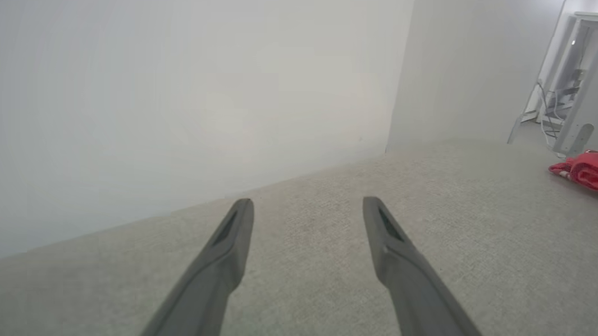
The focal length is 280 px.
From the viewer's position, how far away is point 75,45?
0.985 ft

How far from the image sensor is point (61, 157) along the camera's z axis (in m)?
0.340

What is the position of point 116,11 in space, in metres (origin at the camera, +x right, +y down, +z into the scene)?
(-0.205, -0.176, 0.305)

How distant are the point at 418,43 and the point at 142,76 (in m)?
0.538

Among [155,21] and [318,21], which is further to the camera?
[318,21]

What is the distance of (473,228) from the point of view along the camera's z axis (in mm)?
247

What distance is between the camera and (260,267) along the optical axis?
21.5 cm

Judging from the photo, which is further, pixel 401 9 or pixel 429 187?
pixel 401 9

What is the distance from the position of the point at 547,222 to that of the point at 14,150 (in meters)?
0.579

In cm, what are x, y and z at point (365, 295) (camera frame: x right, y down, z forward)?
(4.6, 8.8, 18.8)

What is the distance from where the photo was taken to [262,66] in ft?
1.399

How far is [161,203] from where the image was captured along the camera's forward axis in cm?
43.3

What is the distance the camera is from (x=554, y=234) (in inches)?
9.46

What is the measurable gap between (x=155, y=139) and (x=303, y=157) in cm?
26.3

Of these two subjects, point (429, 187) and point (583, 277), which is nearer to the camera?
point (583, 277)

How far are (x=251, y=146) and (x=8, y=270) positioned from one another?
319 millimetres

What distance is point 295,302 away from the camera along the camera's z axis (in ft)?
0.610

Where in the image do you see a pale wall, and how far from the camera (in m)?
[179,77], 0.372 m
